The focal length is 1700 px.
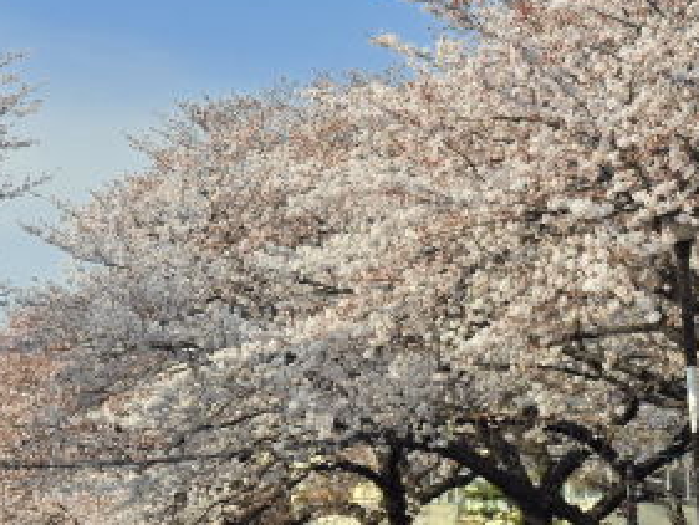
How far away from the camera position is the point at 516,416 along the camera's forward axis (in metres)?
20.2

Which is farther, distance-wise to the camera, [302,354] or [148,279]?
[148,279]

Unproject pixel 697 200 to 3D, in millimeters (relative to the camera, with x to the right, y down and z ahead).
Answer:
(3165, -568, 15717)

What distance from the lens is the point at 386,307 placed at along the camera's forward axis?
1785cm

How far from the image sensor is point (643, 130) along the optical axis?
52.0 feet

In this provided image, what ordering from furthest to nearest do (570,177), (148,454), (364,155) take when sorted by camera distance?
(148,454), (364,155), (570,177)

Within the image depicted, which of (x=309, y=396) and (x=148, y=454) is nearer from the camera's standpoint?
(x=309, y=396)

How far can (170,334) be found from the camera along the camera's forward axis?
77.3 feet

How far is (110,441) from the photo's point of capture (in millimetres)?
26552

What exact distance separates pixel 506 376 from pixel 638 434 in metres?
7.36

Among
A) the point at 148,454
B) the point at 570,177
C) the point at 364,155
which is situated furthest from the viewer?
the point at 148,454

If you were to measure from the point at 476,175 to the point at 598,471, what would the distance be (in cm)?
1774

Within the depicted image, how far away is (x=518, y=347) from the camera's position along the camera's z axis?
17.3m

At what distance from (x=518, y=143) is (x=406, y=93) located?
1.83m

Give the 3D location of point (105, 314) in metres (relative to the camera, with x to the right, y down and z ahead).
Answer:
(-3.57, 0.77, 24.75)

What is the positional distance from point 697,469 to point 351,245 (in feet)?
14.2

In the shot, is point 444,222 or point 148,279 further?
point 148,279

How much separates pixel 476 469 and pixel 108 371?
8.06 m

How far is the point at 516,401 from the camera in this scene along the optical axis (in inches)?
775

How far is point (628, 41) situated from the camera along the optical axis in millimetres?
17362

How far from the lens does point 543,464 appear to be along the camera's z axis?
2416 cm

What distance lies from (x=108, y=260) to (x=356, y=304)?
37.2 feet

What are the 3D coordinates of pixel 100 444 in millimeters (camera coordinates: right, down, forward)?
(-3920, 2864, 26683)
